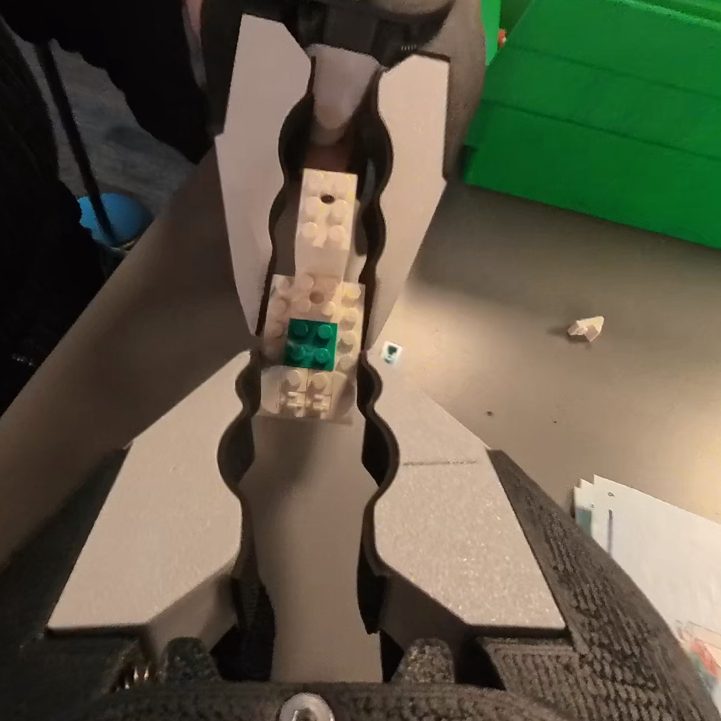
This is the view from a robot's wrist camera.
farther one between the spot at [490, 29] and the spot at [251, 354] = spot at [490, 29]
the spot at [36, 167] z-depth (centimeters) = 22.9
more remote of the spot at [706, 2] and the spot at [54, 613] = spot at [706, 2]
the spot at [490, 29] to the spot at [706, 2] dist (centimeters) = 19.2
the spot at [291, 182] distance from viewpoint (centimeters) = 27.1
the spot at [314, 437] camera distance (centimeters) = 19.2
